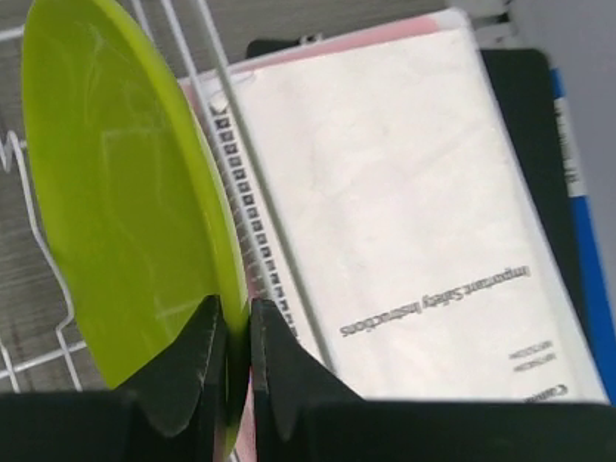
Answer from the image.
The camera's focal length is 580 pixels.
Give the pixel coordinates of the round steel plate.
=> I can't find the round steel plate in this picture.
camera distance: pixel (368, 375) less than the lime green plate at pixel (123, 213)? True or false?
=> False.
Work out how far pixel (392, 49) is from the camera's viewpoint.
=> 36.8 cm.
